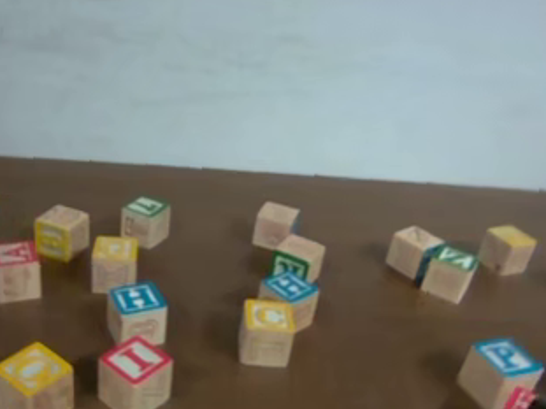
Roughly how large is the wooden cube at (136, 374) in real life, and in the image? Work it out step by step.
Physical size ≈ 4.2 cm
Edge pixels: (111, 408), (157, 348)
Size in pixels = √((157 - 111)² + (408 - 348)²) = 76 px
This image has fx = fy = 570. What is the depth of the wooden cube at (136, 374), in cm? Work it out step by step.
Distance = focal length · physical size / size in pixels = 570 · 4.2 / 76 = 31.5 cm
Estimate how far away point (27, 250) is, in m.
0.40
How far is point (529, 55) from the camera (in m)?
0.59
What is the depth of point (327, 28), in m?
0.57
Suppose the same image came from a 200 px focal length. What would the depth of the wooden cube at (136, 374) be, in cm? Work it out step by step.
Distance = focal length · physical size / size in pixels = 200 · 4.2 / 76 = 11.1 cm
